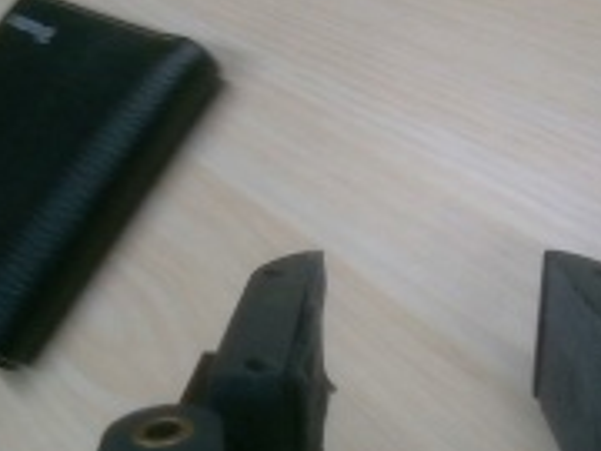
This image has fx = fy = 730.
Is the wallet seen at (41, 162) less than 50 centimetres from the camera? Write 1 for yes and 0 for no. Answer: 1
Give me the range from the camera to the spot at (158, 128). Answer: 20.5 centimetres
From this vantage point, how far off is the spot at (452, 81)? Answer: 17.0 centimetres
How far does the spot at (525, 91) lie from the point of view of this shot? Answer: 15.8 centimetres
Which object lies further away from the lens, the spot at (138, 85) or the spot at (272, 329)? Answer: the spot at (138, 85)
